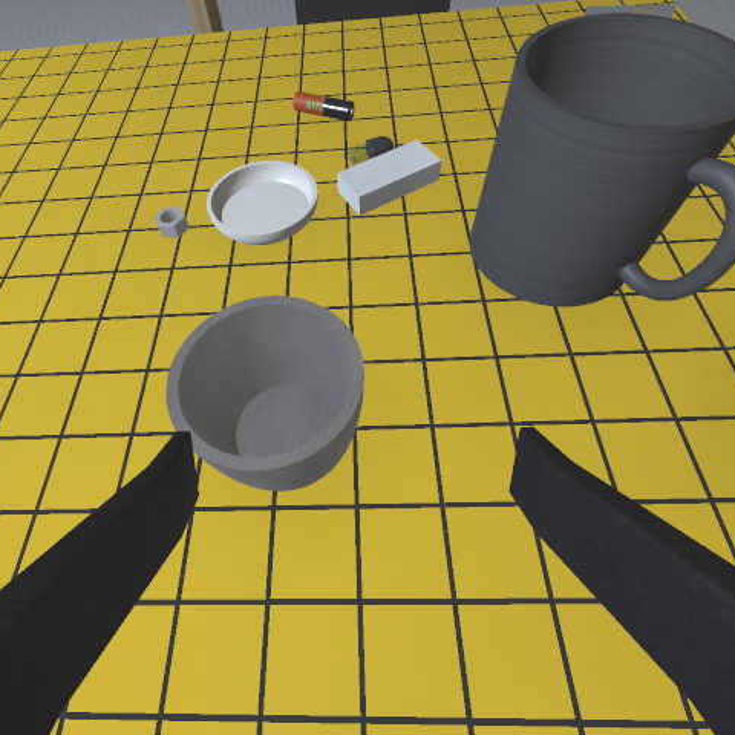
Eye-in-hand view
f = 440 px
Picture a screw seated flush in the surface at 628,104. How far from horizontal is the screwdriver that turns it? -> ~0°
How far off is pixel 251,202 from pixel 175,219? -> ~2 inches
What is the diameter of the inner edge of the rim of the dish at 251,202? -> ~3 inches
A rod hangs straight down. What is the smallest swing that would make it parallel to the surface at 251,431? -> ~90°
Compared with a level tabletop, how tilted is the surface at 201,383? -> ~85°
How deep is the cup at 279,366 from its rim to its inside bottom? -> ~2 inches
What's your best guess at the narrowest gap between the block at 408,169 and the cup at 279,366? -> ~5 inches
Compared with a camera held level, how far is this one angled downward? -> ~59°
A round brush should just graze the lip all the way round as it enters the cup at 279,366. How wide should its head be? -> ~3 inches
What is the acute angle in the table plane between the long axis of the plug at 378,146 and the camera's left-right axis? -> ~22°
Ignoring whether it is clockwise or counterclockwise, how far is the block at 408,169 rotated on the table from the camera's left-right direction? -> ~32°
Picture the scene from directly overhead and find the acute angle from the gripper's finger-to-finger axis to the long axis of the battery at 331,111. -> ~27°
